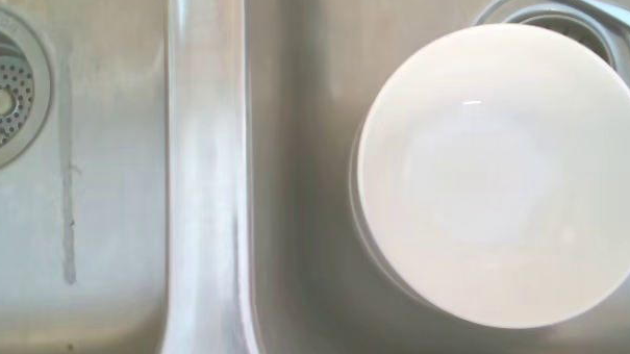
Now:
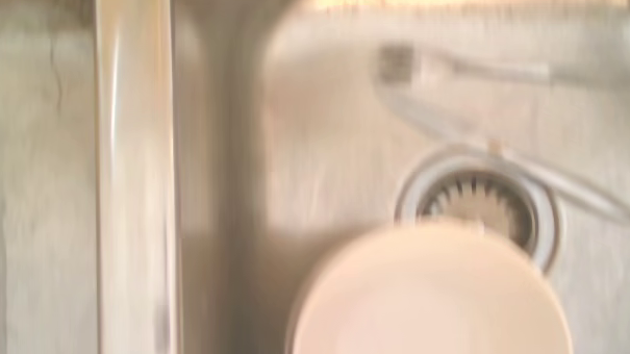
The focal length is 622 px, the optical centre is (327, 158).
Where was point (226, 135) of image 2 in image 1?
out of view
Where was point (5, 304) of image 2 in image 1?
[72, 141]
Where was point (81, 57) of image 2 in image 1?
out of view
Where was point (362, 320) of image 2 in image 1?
[431, 139]
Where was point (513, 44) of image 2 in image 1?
out of view
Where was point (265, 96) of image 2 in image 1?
out of view
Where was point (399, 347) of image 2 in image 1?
[469, 169]
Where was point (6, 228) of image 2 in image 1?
[72, 66]
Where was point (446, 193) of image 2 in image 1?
hidden
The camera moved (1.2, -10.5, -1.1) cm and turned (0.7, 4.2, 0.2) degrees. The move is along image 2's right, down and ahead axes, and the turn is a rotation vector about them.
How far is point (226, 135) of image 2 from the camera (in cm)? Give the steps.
Match in image 1: out of view, so can't triangulate
Depth: about 43.7 cm
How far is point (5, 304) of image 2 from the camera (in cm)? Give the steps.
Match in image 1: (72, 141)
Lens distortion: small
With the camera's turn undone = (72, 141) rotated by (-0.7, -4.2, -0.2) degrees = (17, 149)
Disparity in y = 149 - 304 = -155 px
Pixels from centre = 149 - 158 = -9 px
Depth = (focal length * move down - pixels from centre * move ahead) / disparity = (622 * (-10.5) - (-9) * (-1.1)) / (-155) = (-6531 - 9.9) / (-155) = -6540.9 / (-155) = 42.2 cm
